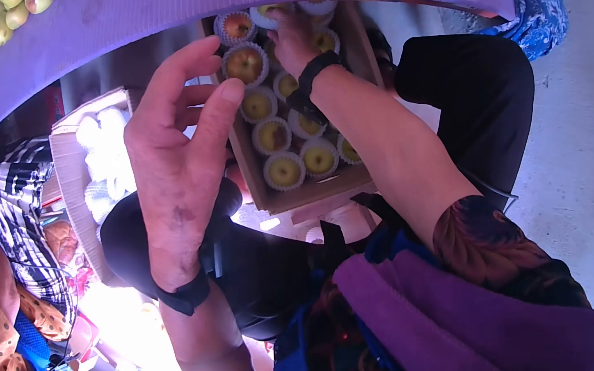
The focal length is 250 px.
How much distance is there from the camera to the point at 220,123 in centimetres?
13.9

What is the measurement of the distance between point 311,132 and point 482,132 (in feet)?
1.122

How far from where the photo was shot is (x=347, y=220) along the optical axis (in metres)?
0.701

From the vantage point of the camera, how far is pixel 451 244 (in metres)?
0.158

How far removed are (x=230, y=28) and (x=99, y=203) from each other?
516mm

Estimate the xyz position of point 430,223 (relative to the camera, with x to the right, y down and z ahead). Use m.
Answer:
(0.108, 0.033, 0.183)

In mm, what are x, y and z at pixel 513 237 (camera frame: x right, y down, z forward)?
(150, 41, 125)

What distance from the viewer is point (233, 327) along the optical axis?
256 mm

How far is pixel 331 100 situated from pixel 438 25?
0.686m

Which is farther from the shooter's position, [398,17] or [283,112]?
[398,17]

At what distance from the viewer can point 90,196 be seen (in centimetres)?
48.0

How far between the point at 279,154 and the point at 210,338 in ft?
1.211

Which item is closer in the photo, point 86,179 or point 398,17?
point 86,179

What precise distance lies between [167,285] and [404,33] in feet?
2.632

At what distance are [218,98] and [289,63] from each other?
0.770 ft

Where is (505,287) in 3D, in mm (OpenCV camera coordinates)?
(129, 68, 107)

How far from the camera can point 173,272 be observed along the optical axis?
0.525 feet

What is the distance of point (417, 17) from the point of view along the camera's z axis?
0.605 m

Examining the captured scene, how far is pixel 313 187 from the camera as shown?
0.536m

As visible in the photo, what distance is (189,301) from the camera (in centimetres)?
17.9
